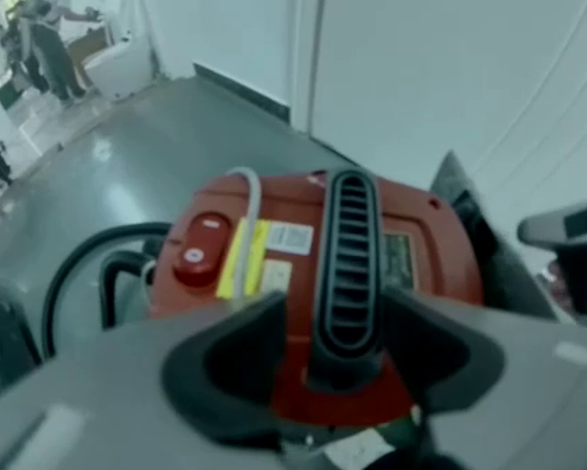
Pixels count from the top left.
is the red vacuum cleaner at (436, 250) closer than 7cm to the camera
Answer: no
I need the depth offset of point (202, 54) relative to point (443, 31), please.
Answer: It's 68.6cm deeper.
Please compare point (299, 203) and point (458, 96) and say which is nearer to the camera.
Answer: Point (299, 203) sits closer.
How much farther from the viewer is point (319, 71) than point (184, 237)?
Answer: Depth difference is 36.7cm.
